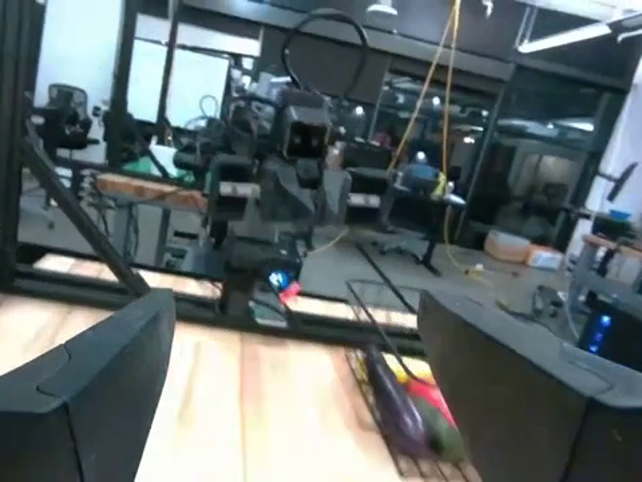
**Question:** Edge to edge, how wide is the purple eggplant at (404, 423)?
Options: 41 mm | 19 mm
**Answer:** 41 mm

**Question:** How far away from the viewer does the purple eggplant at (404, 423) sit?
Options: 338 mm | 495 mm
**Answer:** 495 mm

